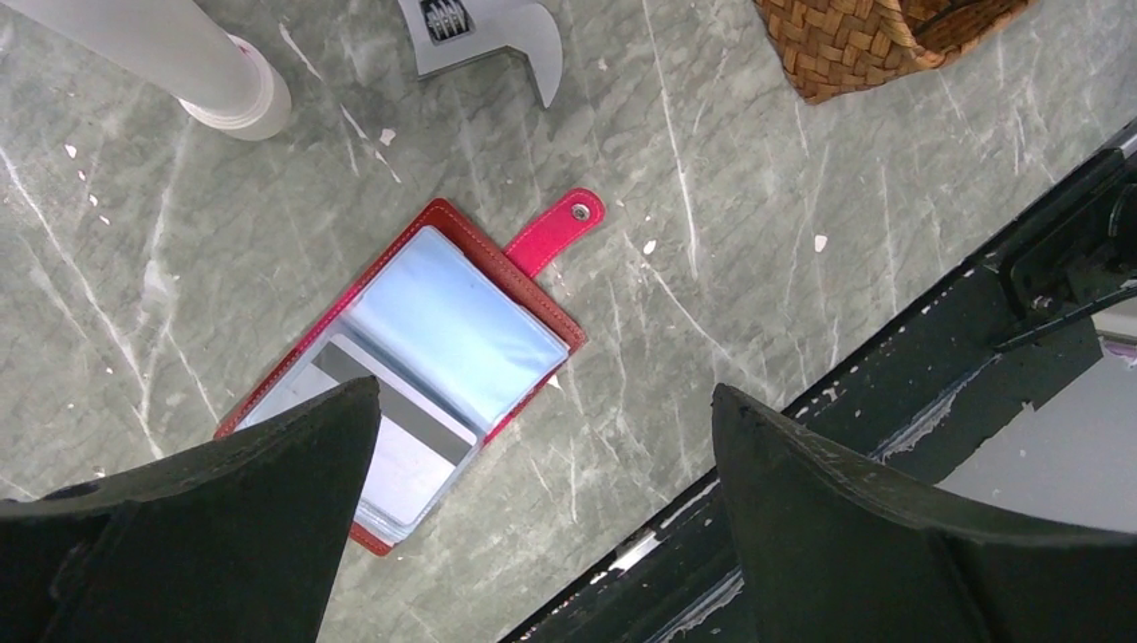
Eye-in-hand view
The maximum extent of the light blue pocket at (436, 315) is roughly 9.3 cm.
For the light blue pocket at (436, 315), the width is 5.8 cm.
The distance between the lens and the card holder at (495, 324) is 28.1 cm.
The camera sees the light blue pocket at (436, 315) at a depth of 27.6 cm.
